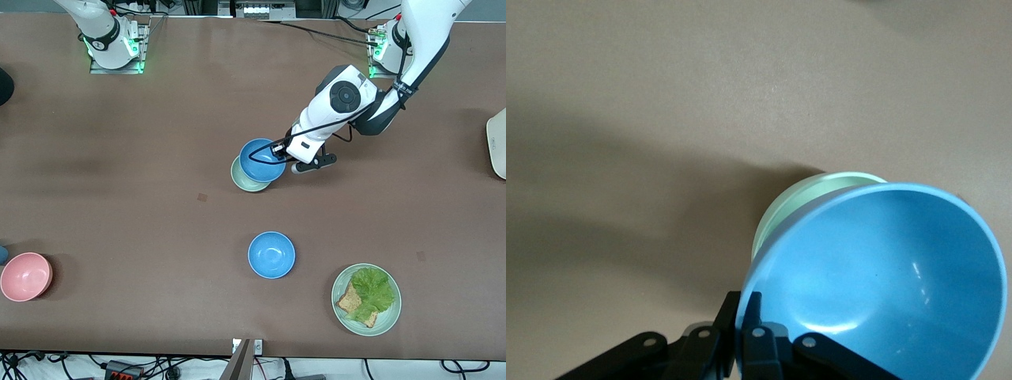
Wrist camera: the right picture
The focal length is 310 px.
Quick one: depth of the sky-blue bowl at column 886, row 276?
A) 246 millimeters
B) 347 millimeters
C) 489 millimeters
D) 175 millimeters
D
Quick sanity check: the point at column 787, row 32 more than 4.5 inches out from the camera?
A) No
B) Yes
B
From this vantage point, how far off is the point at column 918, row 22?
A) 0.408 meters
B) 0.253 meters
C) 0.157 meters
B
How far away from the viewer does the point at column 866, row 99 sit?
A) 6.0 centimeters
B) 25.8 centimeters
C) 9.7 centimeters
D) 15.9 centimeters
B
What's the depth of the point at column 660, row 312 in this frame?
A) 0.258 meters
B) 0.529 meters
A
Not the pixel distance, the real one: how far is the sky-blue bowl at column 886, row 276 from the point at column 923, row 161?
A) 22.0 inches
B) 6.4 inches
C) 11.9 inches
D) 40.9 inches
B
